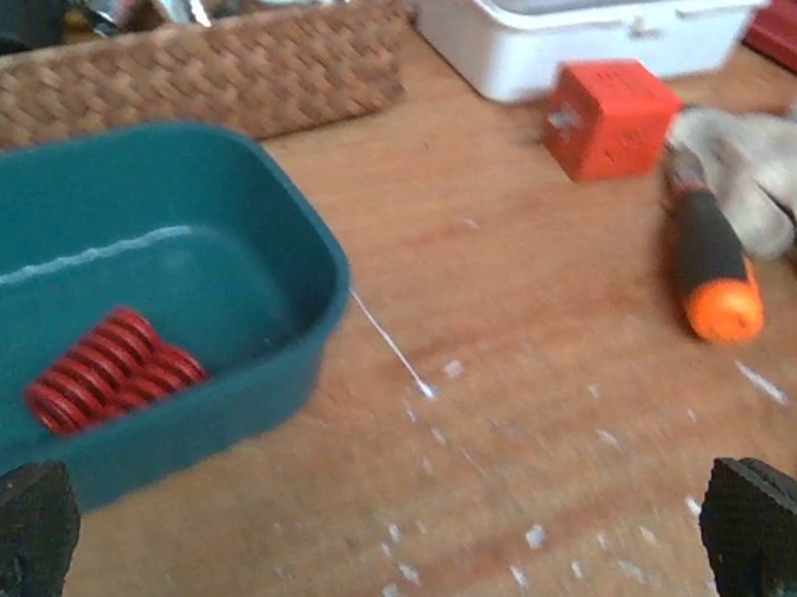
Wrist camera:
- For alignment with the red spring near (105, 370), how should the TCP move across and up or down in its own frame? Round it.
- You'd move 11cm to the left and 8cm down.
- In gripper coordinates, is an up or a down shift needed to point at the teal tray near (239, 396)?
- It's down.
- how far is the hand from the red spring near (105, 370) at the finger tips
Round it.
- About 20cm straight-line.
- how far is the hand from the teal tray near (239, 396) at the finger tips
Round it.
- About 15cm straight-line.
